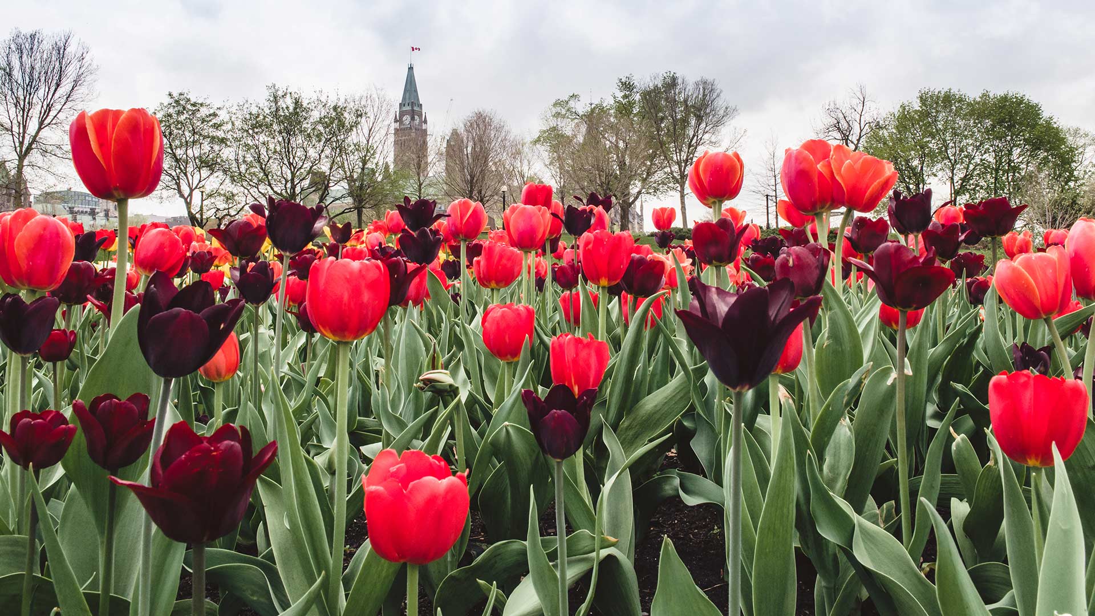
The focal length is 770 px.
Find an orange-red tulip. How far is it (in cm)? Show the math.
Pixel: (117, 153)
Edges: (73, 120), (159, 184)
Span in the image = √((159 − 73)² + (184 − 120)²) = 107 px
Physical span ≈ 8.2 cm
Distance from the camera = focal length × physical span / span in the image = 770 × 8.2 / 107 = 59.0 cm
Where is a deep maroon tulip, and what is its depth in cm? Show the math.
Pixel: (201, 482)
Edges: (150, 515), (275, 443)
Span in the image = √((275 − 150)² + (515 − 443)²) = 144 px
Physical span ≈ 7.1 cm
Distance from the camera = focal length × physical span / span in the image = 770 × 7.1 / 144 = 38.0 cm
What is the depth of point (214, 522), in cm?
38.5
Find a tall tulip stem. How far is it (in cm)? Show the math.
Pixel: (339, 478)
Edges: (334, 612), (343, 342)
Span in the image = √((343 − 334)² + (612 − 342)²) = 270 px
Physical span ≈ 18.8 cm
Distance from the camera = focal length × physical span / span in the image = 770 × 18.8 / 270 = 53.6 cm
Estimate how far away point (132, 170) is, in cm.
59.3
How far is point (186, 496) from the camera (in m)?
0.373
